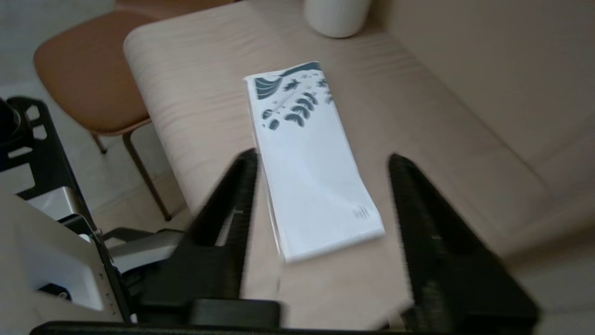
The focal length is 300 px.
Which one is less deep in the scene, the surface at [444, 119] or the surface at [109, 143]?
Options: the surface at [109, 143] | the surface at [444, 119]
the surface at [444, 119]
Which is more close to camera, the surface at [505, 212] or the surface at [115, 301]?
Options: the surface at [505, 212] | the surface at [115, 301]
the surface at [505, 212]
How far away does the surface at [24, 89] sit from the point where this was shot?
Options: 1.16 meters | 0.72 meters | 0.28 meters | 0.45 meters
1.16 meters
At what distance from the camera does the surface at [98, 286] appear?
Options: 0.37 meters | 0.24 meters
0.37 meters
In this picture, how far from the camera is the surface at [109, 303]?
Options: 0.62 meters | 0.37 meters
0.37 meters
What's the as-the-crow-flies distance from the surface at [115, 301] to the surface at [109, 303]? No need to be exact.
0.03 meters
